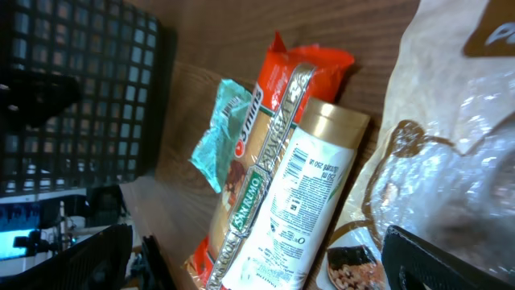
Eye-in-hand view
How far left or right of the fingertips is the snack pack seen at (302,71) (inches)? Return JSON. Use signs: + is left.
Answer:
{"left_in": -1.5}
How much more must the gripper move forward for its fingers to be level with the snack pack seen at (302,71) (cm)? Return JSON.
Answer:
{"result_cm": 15.1}
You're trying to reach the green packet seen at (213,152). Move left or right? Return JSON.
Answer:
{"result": "left"}
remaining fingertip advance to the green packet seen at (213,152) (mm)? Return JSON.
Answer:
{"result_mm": 223}
